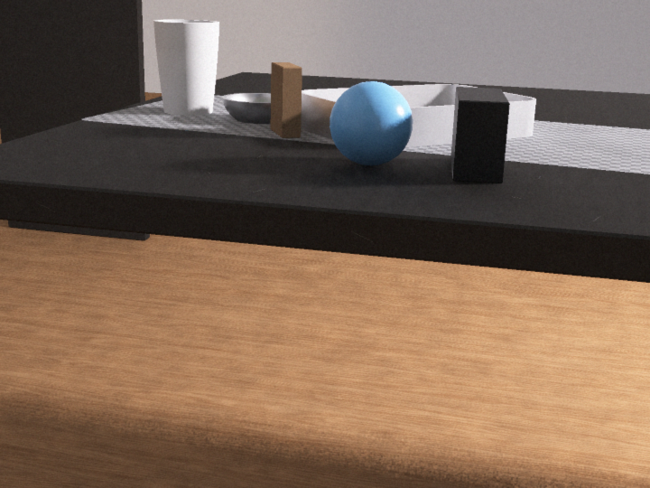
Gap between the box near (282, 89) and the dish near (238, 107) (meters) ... 0.02 m
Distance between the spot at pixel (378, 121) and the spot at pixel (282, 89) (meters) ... 0.16 m
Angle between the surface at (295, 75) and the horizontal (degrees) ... 90°
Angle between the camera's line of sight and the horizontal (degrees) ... 17°
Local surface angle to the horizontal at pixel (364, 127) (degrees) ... 88°
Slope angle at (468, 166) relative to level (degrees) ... 90°
